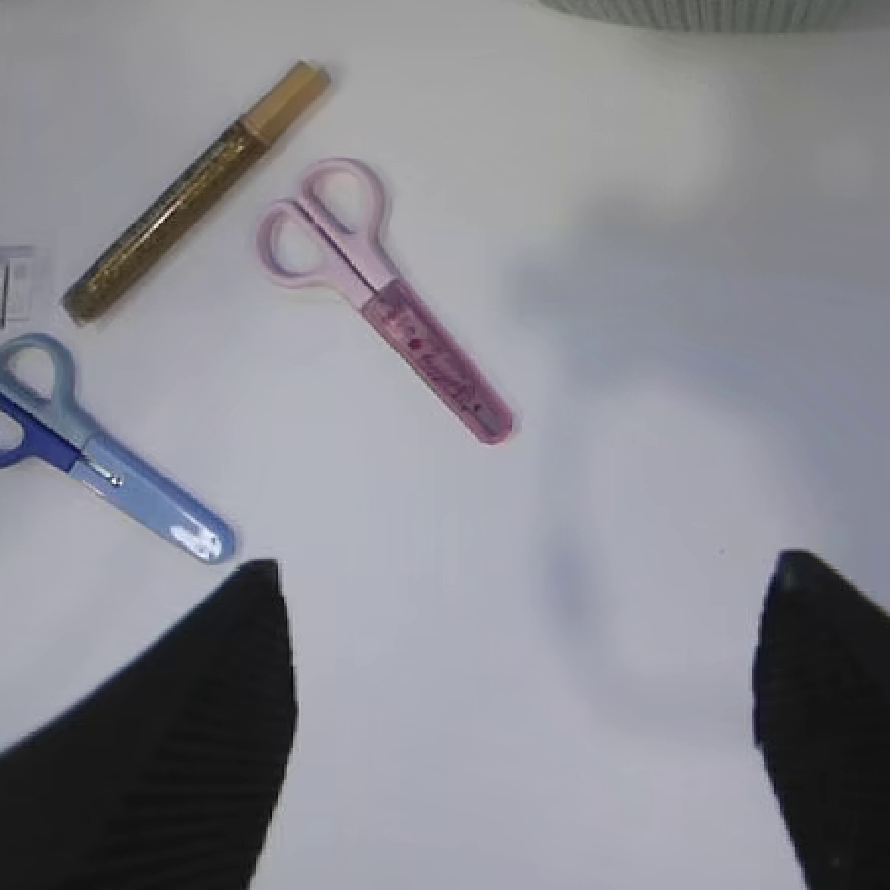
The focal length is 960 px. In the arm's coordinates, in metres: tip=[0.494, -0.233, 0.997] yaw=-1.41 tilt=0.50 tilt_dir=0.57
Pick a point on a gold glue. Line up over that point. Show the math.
Gold glue: pixel (199, 190)
Spot straight below the gripper: (638, 471)
Gap right in the picture ≈ -0.159 m
Gap up in the picture ≈ 0.104 m
Picture right, in the arm's axes = (cos(yaw), sin(yaw)) = (cos(-1.41), sin(-1.41)) = (0.160, -0.987)
Picture up, in the arm's axes = (-sin(yaw), cos(yaw)) = (0.987, 0.160)
Move = gap right × picture right + gap up × picture up = -0.159 × (0.160, -0.987) + 0.104 × (0.987, 0.160) = (0.077, 0.174) m
New position = tip + move = (0.494, -0.233) + (0.077, 0.174) = (0.571, -0.059) m
Length of the move = √(0.077² + 0.174²) = 0.190 m
Lined up before moving (within 0.02 m)? 0.190 ≥ 0.02, so no
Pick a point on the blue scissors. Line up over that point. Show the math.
Blue scissors: pixel (81, 465)
Spot straight below the gripper: (638, 471)
Gap right in the picture ≈ -0.205 m
Gap up in the picture ≈ 0.002 m
Picture right, in the arm's axes = (cos(yaw), sin(yaw)) = (cos(-1.41), sin(-1.41)) = (0.160, -0.987)
Picture up, in the arm's axes = (-sin(yaw), cos(yaw)) = (0.987, 0.160)
Move = gap right × picture right + gap up × picture up = -0.205 × (0.160, -0.987) + 0.002 × (0.987, 0.160) = (-0.031, 0.203) m
New position = tip + move = (0.494, -0.233) + (-0.031, 0.203) = (0.463, -0.030) m
Length of the move = √((-0.031)² + 0.203²) = 0.205 m
Lined up before moving (within 0.02 m)? 0.205 ≥ 0.02, so no
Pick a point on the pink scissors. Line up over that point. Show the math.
Pink scissors: pixel (388, 300)
Spot straight below the gripper: (638, 471)
Gap right in the picture ≈ -0.088 m
Gap up in the picture ≈ 0.061 m
Picture right, in the arm's axes = (cos(yaw), sin(yaw)) = (cos(-1.41), sin(-1.41)) = (0.160, -0.987)
Picture up, in the arm's axes = (-sin(yaw), cos(yaw)) = (0.987, 0.160)
Move = gap right × picture right + gap up × picture up = -0.088 × (0.160, -0.987) + 0.061 × (0.987, 0.160) = (0.046, 0.097) m
New position = tip + move = (0.494, -0.233) + (0.046, 0.097) = (0.540, -0.136) m
Length of the move = √(0.046² + 0.097²) = 0.107 m
Lined up before moving (within 0.02 m)? 0.107 ≥ 0.02, so no
